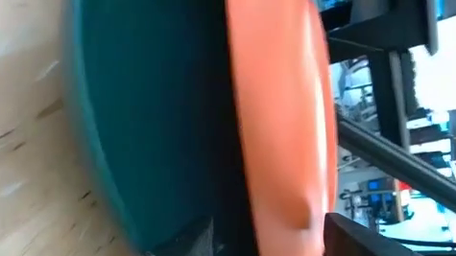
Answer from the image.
<question>For the fingers to point straight at the dark teal plate at pixel x=148, y=89, how much horizontal and vertical travel is needed?</question>
<answer>2.1 in left and 1.7 in up.</answer>
<question>For the fingers to point straight at the orange plate at pixel x=276, y=34, how much horizontal and vertical travel is needed?</question>
<answer>0.1 in right and 2.5 in up.</answer>
<question>How far in front of the tool tip does the orange plate at pixel x=276, y=34 sit along the gripper's axis, ignoring sideways offset?</question>
<answer>0.4 in along the approach axis.</answer>
<question>how far forward along the gripper's pointing direction is the dark teal plate at pixel x=148, y=89 relative to the finger tips</question>
<answer>2.0 in in the pointing direction.</answer>
